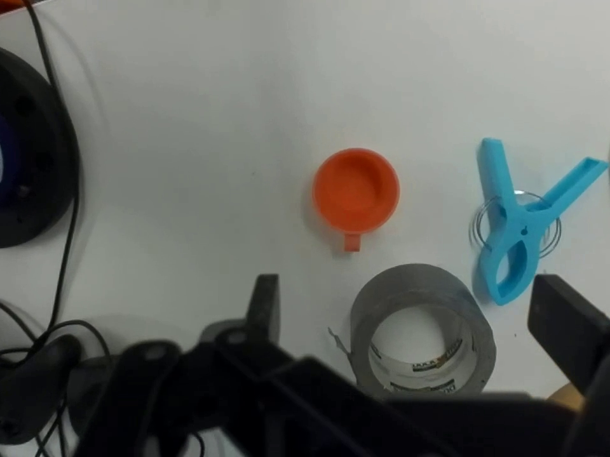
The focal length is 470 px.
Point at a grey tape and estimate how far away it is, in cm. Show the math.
Position in the image: (416, 284)
Opposite edges: (351, 332), (490, 328)
Span in the image = sqrt((490 - 351)^2 + (332 - 328)^2) = 139 px
Physical span ≈ 9.6 cm
Distance from the camera = focal length * physical span / span in the image = 470 * 9.6 / 139 = 32.5 cm
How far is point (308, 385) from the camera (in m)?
0.090
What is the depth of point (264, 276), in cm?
14.9
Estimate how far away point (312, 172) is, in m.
0.346
